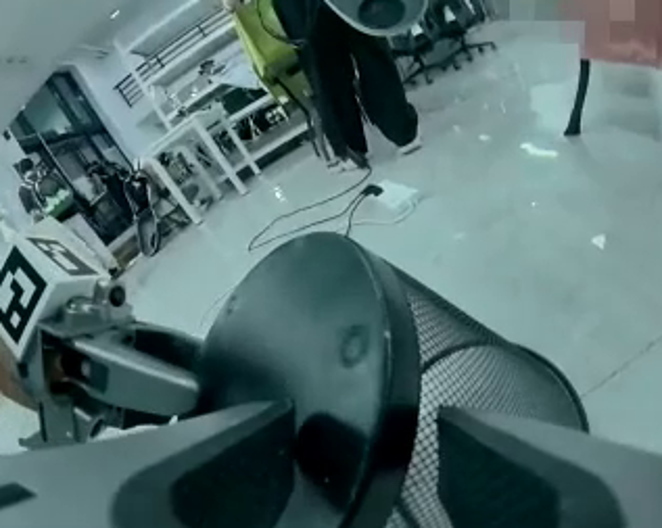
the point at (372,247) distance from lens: 80.4 cm.
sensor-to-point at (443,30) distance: 267.7 cm.
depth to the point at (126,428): 20.4 cm.
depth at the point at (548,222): 52.3 cm.
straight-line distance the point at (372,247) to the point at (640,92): 104.0 cm.
